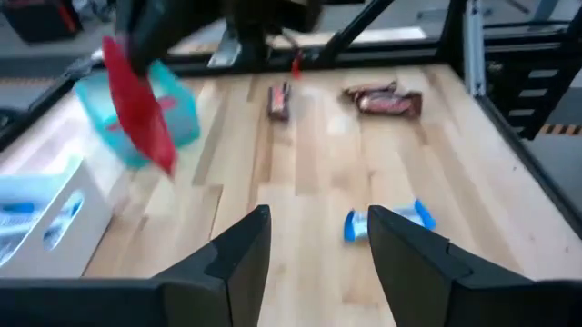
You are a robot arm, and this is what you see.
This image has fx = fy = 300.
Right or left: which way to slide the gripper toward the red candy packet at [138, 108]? left
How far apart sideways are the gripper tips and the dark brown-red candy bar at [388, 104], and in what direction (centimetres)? right by 12.7 cm
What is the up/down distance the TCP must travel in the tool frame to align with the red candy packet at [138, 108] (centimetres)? up by 2.8 cm
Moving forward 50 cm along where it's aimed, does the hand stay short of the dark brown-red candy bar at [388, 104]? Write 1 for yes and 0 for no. 0
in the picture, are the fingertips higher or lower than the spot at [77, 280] higher
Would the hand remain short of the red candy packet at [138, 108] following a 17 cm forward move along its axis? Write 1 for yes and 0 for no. 0
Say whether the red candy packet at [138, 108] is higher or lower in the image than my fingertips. higher
